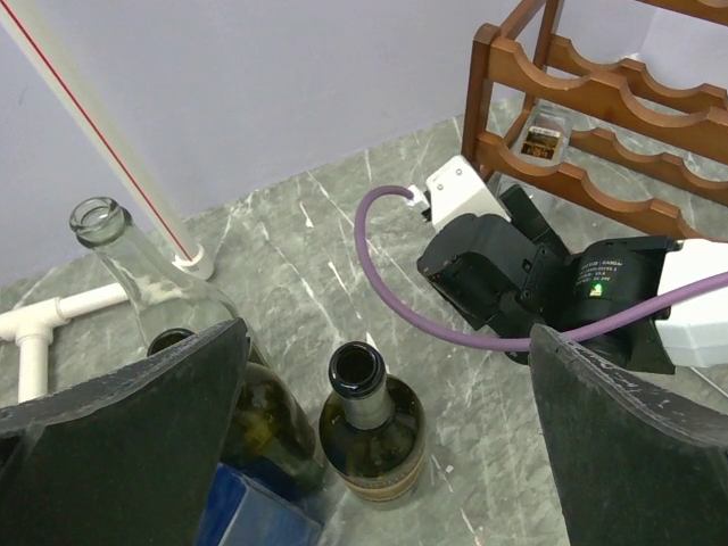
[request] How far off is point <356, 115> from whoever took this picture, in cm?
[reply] 68.7 centimeters
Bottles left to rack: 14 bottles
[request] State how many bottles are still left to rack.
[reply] There are 14 bottles left to rack.
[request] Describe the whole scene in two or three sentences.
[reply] Several glass bottles stand on a grey marbled surface, seen between two dark gripper fingers. On the right is a black and white robotic device with a purple cable, and behind it is a wooden rack with a clear bottle lying in it. White pipes run along the left side in front of a plain pale wall.
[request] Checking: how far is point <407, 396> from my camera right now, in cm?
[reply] 33.1 centimeters
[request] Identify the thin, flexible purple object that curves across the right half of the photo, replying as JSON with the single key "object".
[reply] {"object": "cable"}
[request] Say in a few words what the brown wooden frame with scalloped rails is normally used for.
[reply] Storing bottles on their sides
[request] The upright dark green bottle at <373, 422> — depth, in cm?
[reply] 28.7 centimeters
